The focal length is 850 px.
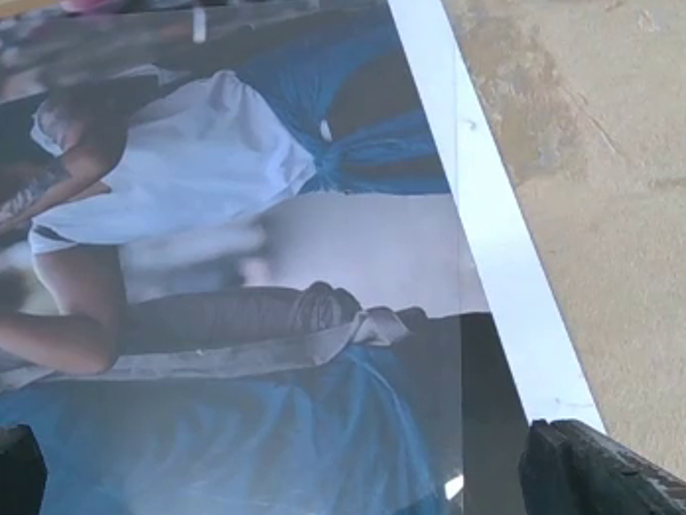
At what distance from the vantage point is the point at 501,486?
0.19 metres

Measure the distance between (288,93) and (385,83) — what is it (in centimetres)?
3.0

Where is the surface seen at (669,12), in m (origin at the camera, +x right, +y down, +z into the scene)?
(0.103, -0.077, 0.271)

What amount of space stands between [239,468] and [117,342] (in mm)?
51

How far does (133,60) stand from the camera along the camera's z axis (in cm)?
28.7

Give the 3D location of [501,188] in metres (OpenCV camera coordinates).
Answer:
(0.044, -0.019, 0.238)

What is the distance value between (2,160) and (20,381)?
0.08 metres

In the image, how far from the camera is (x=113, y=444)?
0.21 metres

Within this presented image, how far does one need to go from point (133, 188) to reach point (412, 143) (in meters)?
0.08

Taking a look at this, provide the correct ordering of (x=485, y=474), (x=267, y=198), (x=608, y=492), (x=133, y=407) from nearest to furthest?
(x=608, y=492)
(x=485, y=474)
(x=133, y=407)
(x=267, y=198)

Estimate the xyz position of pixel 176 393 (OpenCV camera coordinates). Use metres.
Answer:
(-0.043, 0.035, 0.214)

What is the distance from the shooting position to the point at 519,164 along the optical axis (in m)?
0.24

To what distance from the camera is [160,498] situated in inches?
7.83

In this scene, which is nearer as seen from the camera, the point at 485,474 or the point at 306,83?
the point at 485,474

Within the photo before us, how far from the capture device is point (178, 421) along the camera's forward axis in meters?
0.21

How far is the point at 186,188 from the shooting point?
252 mm

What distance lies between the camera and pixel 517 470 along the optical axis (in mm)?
191

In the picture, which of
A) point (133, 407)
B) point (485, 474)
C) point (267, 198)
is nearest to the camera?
point (485, 474)

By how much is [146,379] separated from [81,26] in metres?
0.15

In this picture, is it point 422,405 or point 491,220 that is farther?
point 491,220

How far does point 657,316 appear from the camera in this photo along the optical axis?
0.21 metres

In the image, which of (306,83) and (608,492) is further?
(306,83)

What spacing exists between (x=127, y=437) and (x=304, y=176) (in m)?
0.09
